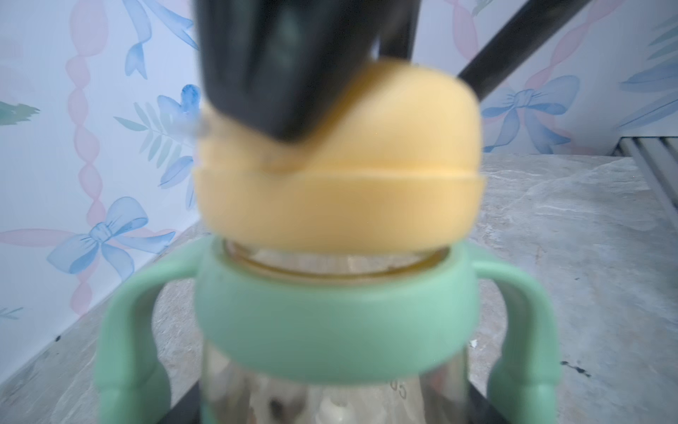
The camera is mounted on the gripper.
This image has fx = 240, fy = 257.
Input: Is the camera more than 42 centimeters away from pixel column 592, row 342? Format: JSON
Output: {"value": false}
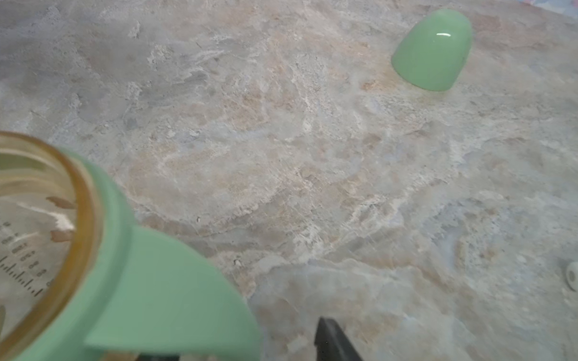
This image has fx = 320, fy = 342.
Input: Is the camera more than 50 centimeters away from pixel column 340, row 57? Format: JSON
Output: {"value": false}
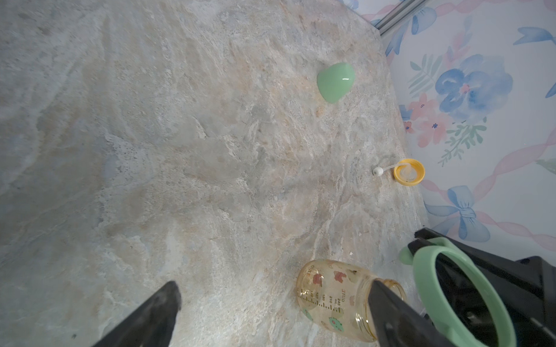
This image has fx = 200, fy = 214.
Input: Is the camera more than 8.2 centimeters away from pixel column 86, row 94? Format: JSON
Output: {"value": true}
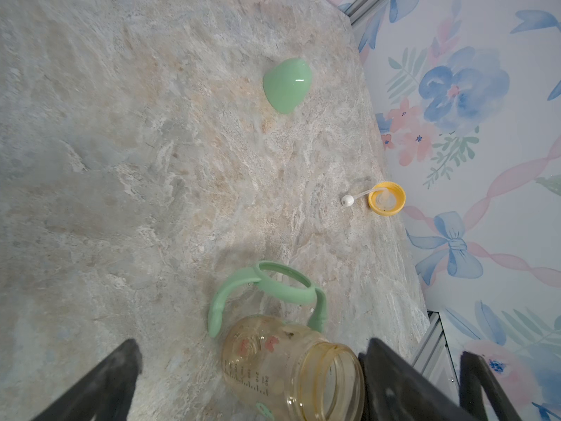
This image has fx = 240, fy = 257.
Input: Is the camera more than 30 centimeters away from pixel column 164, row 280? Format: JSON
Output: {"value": false}
